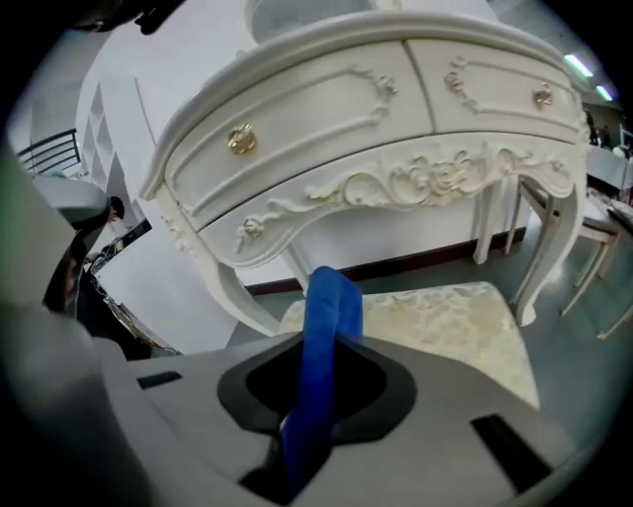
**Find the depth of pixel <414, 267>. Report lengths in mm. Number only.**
714

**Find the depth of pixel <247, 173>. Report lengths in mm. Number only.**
154

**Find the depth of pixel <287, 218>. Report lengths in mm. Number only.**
186

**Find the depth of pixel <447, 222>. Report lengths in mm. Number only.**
559

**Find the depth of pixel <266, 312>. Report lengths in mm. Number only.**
437

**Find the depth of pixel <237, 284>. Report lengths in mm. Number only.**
356

